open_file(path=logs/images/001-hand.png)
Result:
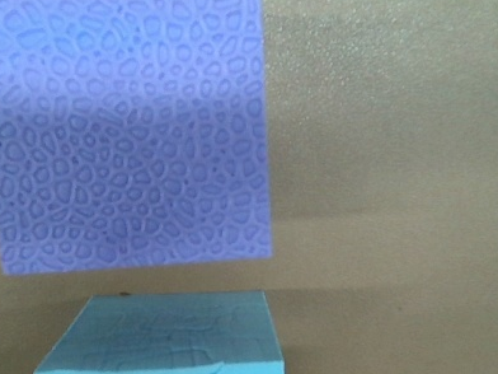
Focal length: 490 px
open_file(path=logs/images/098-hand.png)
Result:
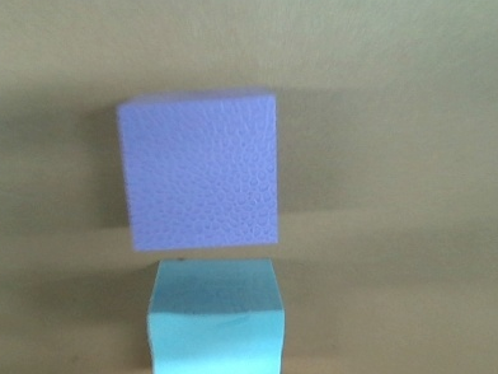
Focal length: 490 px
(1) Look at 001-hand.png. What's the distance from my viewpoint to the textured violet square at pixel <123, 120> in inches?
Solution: 3.8 inches
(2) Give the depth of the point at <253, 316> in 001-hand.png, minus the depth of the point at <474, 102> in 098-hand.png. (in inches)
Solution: -4.1 inches
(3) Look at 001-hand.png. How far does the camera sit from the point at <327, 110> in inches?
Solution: 6.3 inches
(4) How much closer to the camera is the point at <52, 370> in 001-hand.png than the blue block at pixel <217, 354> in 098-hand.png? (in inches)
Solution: 4.0 inches
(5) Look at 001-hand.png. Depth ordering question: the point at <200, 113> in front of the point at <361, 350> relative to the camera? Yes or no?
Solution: yes
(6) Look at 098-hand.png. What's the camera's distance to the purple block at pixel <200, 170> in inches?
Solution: 7.4 inches
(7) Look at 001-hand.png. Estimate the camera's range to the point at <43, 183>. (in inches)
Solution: 3.9 inches
